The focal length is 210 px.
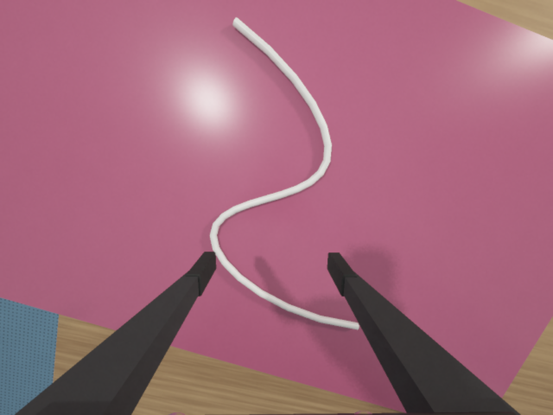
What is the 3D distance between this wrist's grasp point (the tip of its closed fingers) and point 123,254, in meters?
0.165

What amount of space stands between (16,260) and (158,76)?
22.9cm

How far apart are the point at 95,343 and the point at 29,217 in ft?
0.477

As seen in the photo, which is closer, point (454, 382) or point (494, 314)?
point (454, 382)

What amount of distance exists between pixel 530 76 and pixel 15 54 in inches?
17.33

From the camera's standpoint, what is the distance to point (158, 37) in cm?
17.2

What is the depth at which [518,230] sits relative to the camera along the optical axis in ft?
0.658

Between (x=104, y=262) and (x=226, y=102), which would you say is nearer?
(x=226, y=102)

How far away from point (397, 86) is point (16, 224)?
0.376 meters

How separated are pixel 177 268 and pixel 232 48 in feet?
0.679

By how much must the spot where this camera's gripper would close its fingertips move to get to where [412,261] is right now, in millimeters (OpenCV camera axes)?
(139, 20, 74)

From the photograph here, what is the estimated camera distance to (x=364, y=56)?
0.175 meters

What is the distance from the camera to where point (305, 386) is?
23.2 centimetres

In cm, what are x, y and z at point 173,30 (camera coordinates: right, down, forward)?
(-8.6, -14.7, 17.1)

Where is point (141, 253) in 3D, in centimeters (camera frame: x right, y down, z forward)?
(-13.4, 4.6, 20.4)

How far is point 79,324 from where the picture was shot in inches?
8.60

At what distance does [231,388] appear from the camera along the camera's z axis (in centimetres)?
23.2

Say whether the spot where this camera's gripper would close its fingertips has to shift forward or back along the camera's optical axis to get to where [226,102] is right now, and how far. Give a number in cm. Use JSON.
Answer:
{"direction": "forward", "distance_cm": 4.9}

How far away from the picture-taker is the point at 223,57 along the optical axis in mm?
175

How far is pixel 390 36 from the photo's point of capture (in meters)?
0.172

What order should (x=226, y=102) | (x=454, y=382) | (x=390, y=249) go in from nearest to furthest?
(x=454, y=382), (x=226, y=102), (x=390, y=249)

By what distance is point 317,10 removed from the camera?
0.169m

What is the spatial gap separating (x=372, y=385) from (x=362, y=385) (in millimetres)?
12

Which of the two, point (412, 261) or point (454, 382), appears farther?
point (412, 261)

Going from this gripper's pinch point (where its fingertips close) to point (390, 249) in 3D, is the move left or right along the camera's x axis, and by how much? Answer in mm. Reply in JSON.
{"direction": "right", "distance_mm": 115}

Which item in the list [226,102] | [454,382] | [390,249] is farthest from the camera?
[390,249]

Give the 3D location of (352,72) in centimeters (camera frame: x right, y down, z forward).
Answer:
(6.6, -11.6, 17.7)
